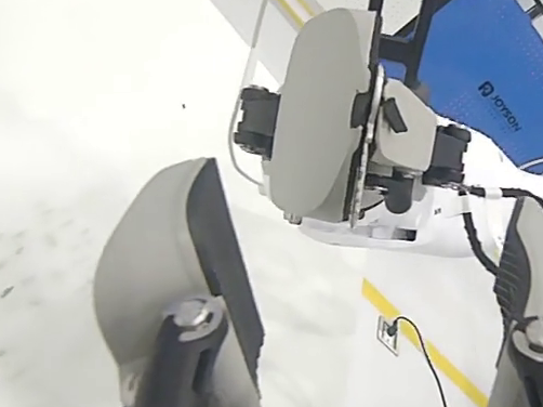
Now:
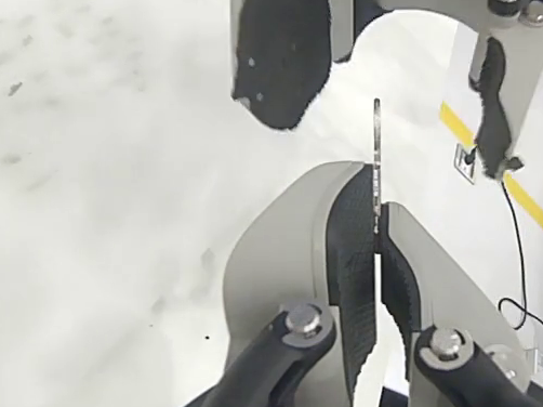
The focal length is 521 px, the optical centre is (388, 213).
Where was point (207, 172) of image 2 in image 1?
hidden
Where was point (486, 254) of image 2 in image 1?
out of view
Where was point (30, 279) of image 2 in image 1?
out of view
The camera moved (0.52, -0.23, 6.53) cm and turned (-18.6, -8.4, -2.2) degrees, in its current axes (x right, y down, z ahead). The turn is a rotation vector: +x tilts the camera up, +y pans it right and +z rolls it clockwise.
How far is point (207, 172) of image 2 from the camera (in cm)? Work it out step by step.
Same point in image 1: hidden, so can't triangulate
Depth by eye ~ 27.7 cm
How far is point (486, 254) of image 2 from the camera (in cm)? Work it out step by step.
Same point in image 1: out of view, so can't triangulate
Depth by eye ~ 184.7 cm
